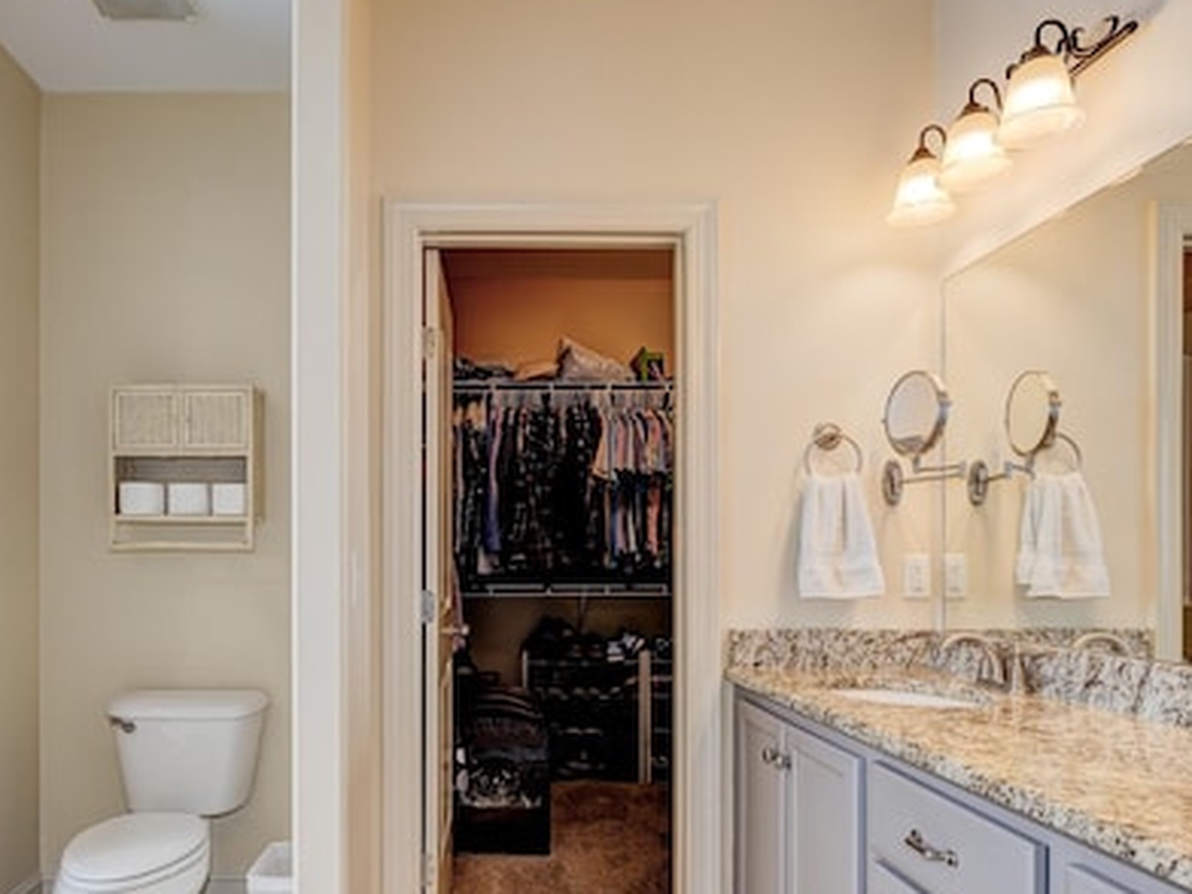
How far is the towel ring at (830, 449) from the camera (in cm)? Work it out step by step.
Edge pixels: (803, 460), (865, 460)
Actual size ≈ 16.9 cm
Apparent size = 865 - 803 = 62 px
Focal length ≈ 830 px
Depth = focal length · actual size / apparent size = 830 · 16.9 / 62 = 226.2 cm
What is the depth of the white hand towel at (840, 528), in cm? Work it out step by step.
Edge pixels: (841, 472), (841, 600)
Actual size ≈ 33.8 cm
Apparent size = 600 - 472 = 128 px
Depth = focal length · actual size / apparent size = 830 · 33.8 / 128 = 219.2 cm
